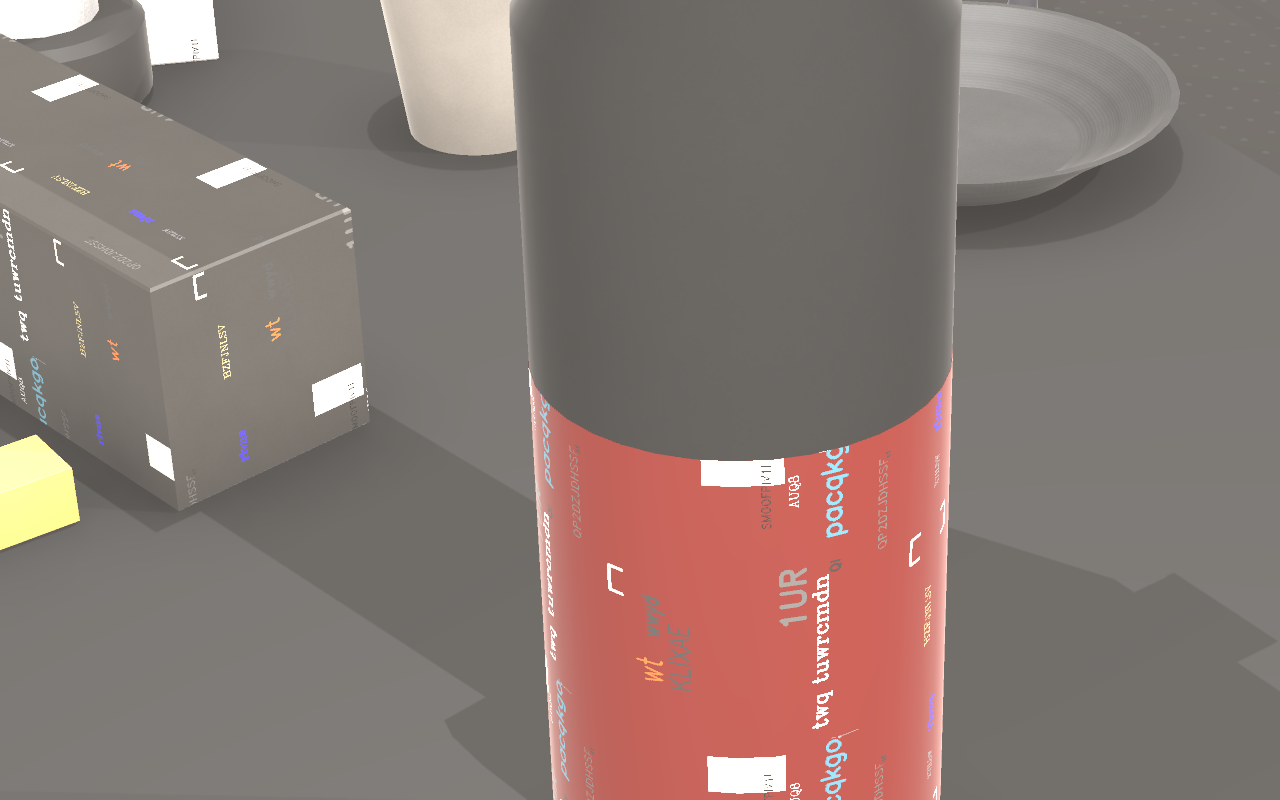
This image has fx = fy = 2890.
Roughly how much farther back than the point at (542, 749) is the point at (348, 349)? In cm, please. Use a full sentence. The offset in depth of the point at (348, 349) relative to the point at (542, 749) is 12.6 cm.
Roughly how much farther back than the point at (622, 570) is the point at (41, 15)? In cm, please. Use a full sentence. The offset in depth of the point at (41, 15) relative to the point at (622, 570) is 47.2 cm.
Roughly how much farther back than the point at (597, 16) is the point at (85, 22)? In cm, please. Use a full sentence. The offset in depth of the point at (85, 22) relative to the point at (597, 16) is 53.9 cm.
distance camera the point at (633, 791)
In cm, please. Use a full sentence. Looking through the camera, the point at (633, 791) is about 61.4 cm away.
